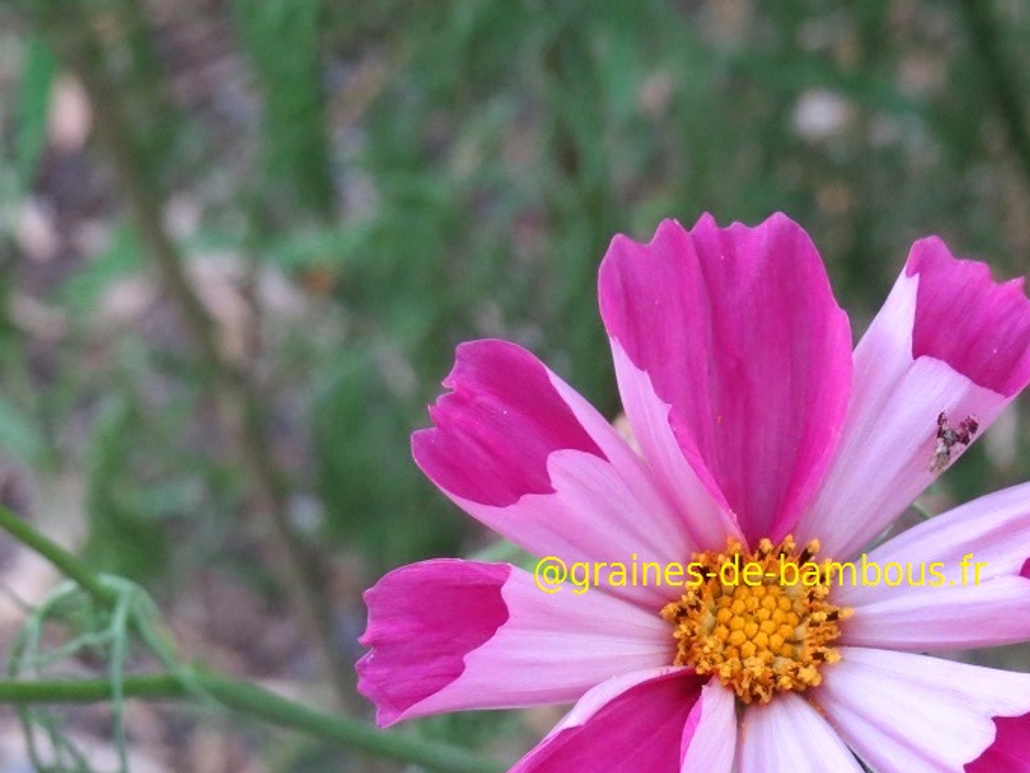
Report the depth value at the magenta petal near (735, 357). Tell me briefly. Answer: The depth is 21.0cm.
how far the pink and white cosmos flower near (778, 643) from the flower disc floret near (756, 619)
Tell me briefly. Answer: Best guess: 0.3cm.
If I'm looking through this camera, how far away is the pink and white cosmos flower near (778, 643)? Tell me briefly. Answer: Somewhere near 21.5cm.
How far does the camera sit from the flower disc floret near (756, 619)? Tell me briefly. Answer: 21.4cm from the camera.
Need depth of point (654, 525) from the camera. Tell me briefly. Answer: 20.9cm.
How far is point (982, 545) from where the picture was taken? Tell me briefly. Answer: It's 21.0cm away.
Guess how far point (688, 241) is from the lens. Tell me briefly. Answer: Somewhere near 20.6cm.
